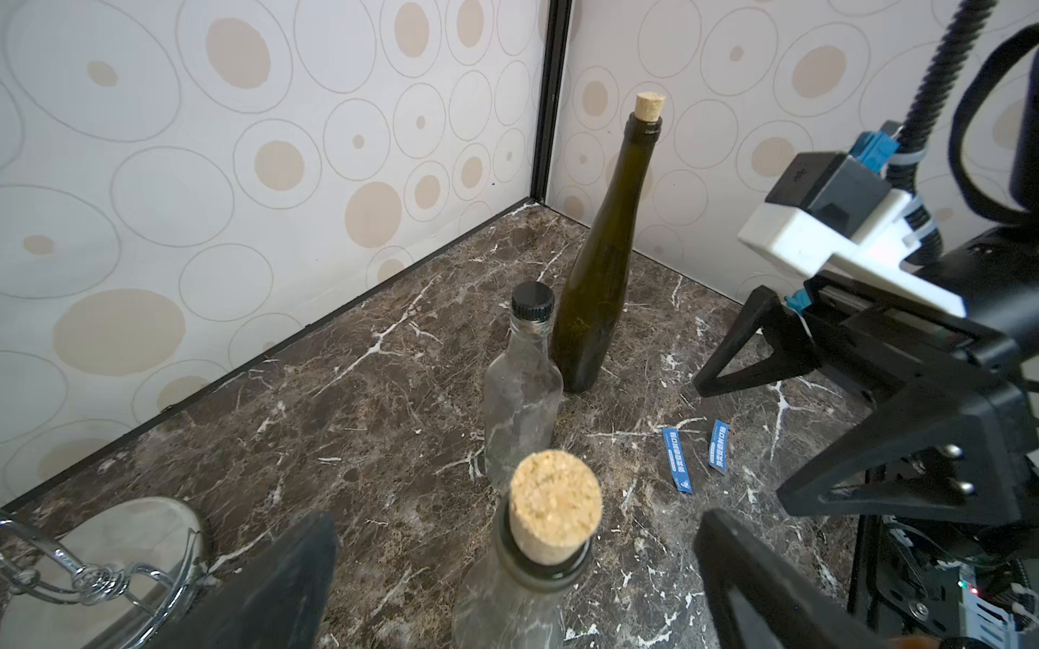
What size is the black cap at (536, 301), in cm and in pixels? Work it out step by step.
Actual size ~ 2.7 cm
Edge pixels: (512, 299), (553, 303)
Size in the image = sqrt((553 - 512)**2 + (303 - 299)**2) = 41 px
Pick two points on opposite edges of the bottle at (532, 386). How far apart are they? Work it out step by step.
Actual size ~ 6.4 cm
Edge pixels: (484, 386), (562, 386)
Size in the image = 562 - 484 = 78 px
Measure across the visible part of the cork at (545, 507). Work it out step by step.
Actual size ~ 2.2 cm
Edge pixels: (509, 507), (601, 507)
Size in the image = 601 - 509 = 92 px
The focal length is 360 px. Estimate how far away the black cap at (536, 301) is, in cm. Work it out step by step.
Distance from the camera = focal length * actual size / size in the image = 360 * 2.7 / 41 = 23.7 cm
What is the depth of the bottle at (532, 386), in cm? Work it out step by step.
Distance from the camera = focal length * actual size / size in the image = 360 * 6.4 / 78 = 29.5 cm
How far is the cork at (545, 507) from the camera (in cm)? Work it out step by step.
Distance from the camera = focal length * actual size / size in the image = 360 * 2.2 / 92 = 8.6 cm
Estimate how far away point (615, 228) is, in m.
0.353
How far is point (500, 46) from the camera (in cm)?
62.8
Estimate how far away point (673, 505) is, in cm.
42.2
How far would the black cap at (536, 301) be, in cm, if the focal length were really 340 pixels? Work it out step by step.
Distance from the camera = focal length * actual size / size in the image = 340 * 2.7 / 41 = 22.4 cm
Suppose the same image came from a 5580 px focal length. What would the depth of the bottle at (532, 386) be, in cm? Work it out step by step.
Distance from the camera = focal length * actual size / size in the image = 5580 * 6.4 / 78 = 457.8 cm
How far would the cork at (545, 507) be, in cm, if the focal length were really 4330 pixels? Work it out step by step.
Distance from the camera = focal length * actual size / size in the image = 4330 * 2.2 / 92 = 103.5 cm
